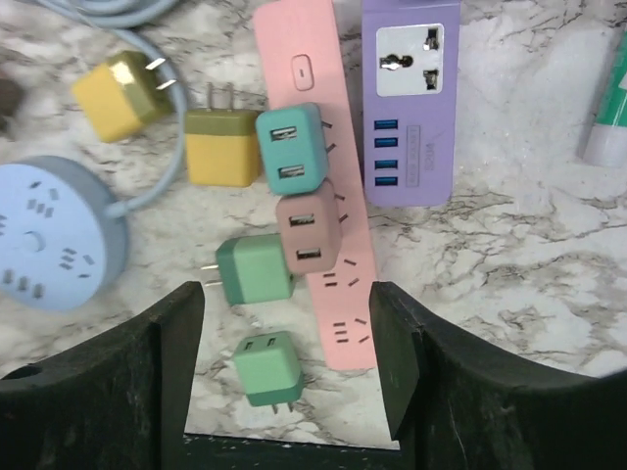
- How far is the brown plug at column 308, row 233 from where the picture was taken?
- About 21.1 cm
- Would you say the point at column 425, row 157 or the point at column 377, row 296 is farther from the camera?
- The point at column 425, row 157
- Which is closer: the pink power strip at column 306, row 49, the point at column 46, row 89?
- The pink power strip at column 306, row 49
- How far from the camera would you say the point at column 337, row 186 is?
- About 24.7 cm
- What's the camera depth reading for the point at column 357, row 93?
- About 25.5 cm
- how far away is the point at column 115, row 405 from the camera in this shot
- About 7.6 cm
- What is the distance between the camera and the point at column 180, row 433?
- About 11.9 cm
